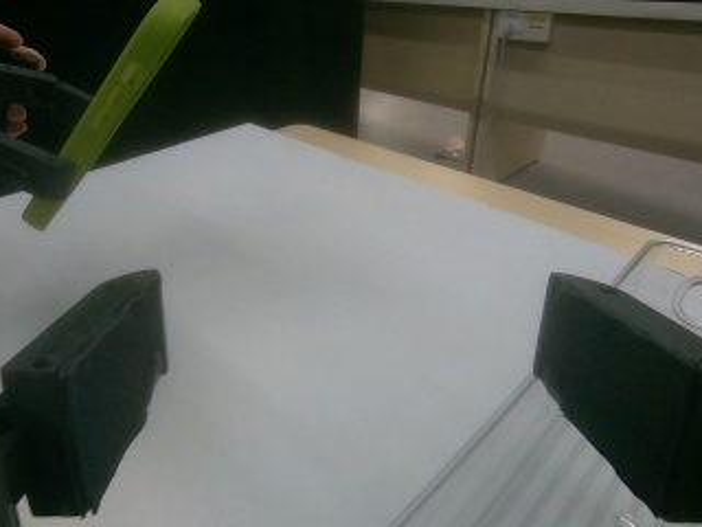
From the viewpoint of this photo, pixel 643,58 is 142.3 centimeters away.
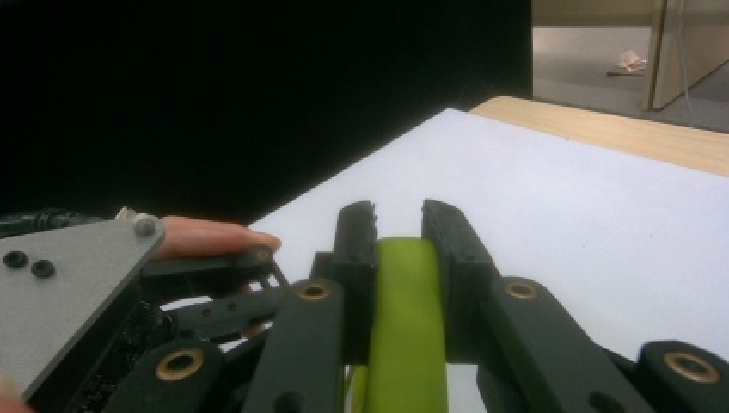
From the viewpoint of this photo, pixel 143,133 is 73.1 centimeters away.
